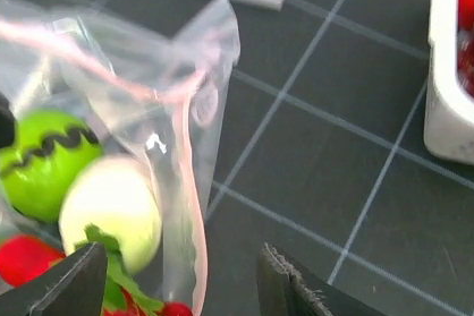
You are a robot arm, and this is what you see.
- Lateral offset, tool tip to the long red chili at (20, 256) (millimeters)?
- 96 mm to the left.
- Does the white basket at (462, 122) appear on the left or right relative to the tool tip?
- Right.
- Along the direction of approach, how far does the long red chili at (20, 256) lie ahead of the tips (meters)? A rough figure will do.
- Roughly 0.06 m.
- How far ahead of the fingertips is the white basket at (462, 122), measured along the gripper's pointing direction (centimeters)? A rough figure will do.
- Roughly 13 cm.
